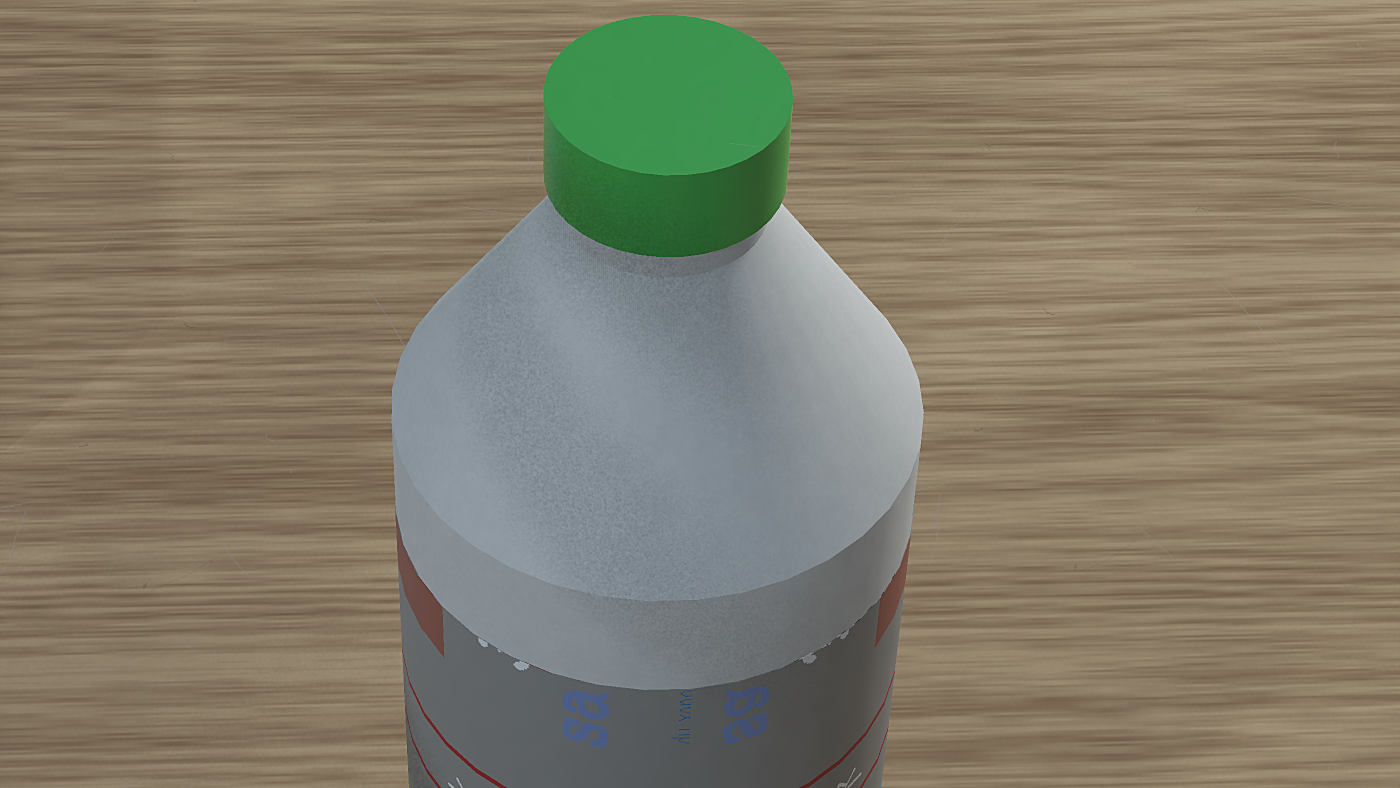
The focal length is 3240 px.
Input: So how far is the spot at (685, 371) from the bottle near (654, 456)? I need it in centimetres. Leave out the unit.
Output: 1.1
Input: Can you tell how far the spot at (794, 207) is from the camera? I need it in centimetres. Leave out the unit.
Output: 63.4
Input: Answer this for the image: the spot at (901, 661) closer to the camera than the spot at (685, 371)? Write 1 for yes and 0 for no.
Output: 0
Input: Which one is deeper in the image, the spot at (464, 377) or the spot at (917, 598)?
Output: spot at (917, 598)
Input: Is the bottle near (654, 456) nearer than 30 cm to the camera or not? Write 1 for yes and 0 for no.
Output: 0
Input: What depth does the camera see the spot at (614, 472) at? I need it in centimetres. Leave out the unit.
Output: 39.8
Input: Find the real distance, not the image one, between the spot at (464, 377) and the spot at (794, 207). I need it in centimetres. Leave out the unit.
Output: 23.3
